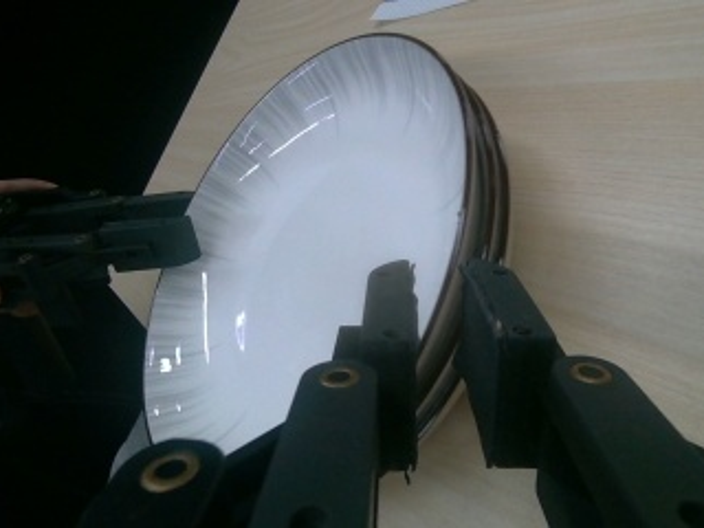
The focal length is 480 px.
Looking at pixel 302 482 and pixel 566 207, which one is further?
pixel 566 207

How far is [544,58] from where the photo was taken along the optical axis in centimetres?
18.3

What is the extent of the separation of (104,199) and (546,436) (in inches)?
10.50

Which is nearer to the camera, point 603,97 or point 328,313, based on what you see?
point 603,97

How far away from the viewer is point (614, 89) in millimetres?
156

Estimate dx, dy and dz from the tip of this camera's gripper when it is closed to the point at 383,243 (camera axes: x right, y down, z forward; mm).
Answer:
(-5, -17, 83)

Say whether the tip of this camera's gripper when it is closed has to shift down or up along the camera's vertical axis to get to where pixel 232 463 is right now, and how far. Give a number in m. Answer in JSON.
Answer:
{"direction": "down", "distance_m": 0.017}

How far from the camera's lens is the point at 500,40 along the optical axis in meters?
0.205

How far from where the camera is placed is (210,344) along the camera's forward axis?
238mm

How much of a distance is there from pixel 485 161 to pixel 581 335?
0.062m

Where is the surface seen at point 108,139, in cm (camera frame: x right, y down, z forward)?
(-48.7, -25.1, 100.3)

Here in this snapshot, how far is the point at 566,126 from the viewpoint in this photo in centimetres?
16.6

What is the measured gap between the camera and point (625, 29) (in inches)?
6.32

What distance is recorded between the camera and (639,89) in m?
0.150

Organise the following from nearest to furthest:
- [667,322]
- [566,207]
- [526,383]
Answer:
[526,383], [667,322], [566,207]

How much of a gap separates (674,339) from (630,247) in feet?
0.099

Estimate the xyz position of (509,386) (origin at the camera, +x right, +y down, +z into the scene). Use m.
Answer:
(0.025, 0.019, 0.073)

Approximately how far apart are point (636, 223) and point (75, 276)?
22.7 cm

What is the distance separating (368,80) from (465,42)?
5.5 centimetres

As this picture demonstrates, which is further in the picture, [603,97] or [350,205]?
[350,205]

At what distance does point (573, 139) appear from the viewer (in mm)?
162

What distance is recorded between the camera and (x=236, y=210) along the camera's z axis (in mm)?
251

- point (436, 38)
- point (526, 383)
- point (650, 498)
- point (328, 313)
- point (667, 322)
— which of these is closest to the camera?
point (650, 498)

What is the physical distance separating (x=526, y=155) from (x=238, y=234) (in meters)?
0.148

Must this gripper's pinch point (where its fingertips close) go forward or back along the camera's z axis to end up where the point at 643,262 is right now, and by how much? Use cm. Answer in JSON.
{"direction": "forward", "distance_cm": 2.1}

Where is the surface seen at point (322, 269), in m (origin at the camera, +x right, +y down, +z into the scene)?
(-0.013, 0.002, 0.214)

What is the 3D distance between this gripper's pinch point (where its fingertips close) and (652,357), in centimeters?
6.6
